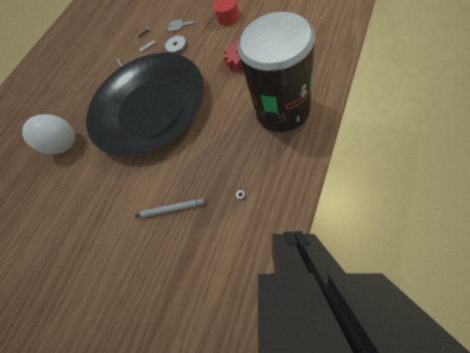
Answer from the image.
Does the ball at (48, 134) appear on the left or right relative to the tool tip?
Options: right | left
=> left
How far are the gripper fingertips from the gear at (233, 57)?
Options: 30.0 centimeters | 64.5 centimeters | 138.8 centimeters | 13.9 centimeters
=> 30.0 centimeters
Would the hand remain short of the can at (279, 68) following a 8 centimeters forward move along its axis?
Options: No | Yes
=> No
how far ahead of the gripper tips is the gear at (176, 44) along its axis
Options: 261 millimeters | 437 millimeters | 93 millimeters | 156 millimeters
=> 261 millimeters
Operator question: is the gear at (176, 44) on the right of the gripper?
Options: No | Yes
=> No
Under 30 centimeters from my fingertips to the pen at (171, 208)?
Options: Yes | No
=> Yes
